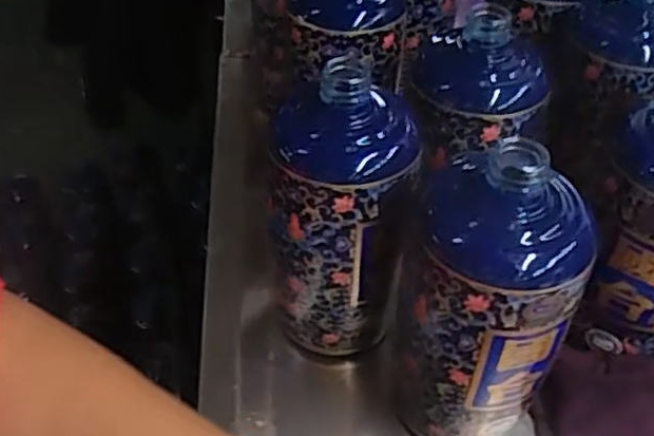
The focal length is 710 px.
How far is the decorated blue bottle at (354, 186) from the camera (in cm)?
40.4
